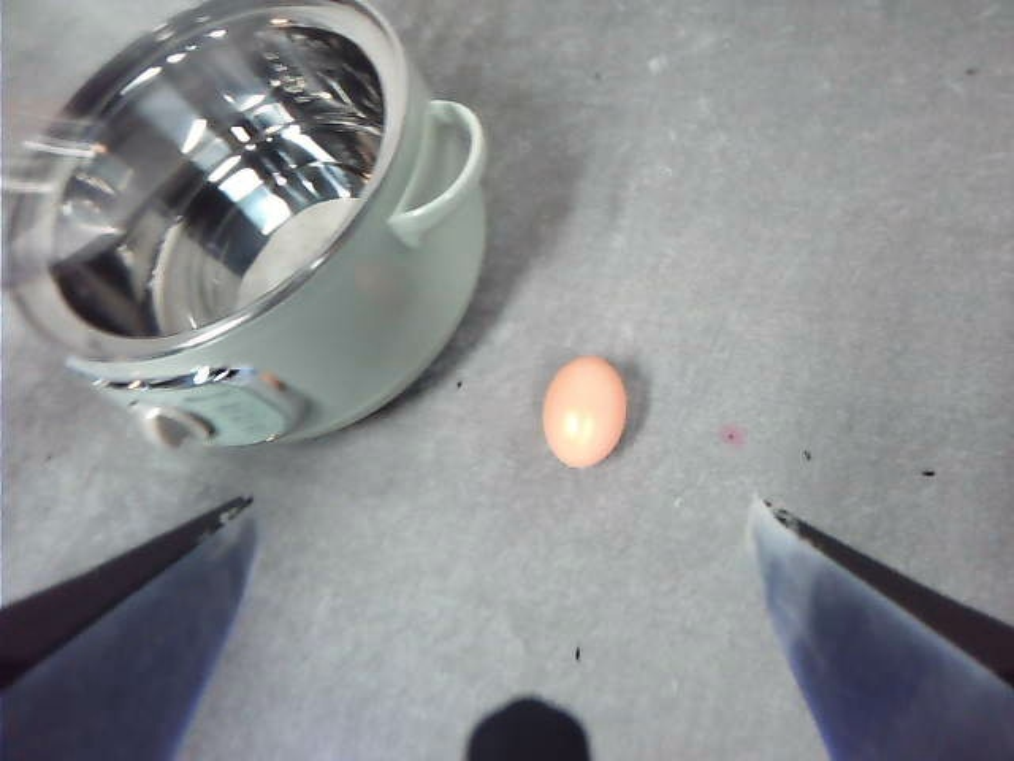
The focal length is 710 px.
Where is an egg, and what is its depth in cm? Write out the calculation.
Pixel: (587, 395)
Edge pixels: (584, 357), (584, 466)
Size in the image = 466 - 357 = 109 px
Actual size ≈ 5.7 cm
Distance from the camera = focal length * actual size / size in the image = 710 * 5.7 / 109 = 37.1 cm
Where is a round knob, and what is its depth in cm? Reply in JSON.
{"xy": [167, 427], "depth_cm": 35.7}
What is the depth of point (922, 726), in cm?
8.2
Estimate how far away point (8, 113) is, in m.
0.683
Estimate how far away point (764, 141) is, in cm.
43.2
